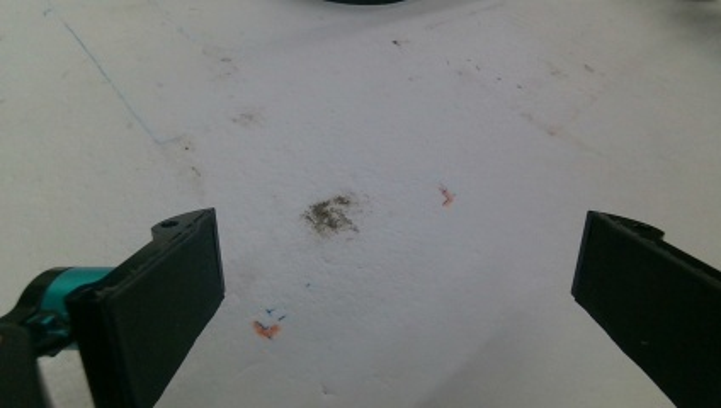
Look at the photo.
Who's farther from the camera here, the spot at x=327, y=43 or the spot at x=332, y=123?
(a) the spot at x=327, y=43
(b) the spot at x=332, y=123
(a)
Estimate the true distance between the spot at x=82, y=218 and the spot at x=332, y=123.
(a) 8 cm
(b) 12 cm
(b)
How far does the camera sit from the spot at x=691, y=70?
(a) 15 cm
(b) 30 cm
(b)
